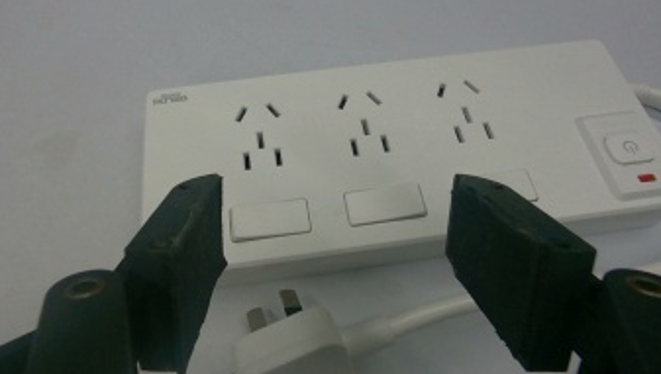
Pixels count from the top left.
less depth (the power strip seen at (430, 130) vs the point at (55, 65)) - the power strip seen at (430, 130)
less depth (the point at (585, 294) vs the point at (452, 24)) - the point at (585, 294)
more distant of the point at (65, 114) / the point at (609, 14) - the point at (609, 14)
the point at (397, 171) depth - 0.171 m
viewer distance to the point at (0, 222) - 0.177 m
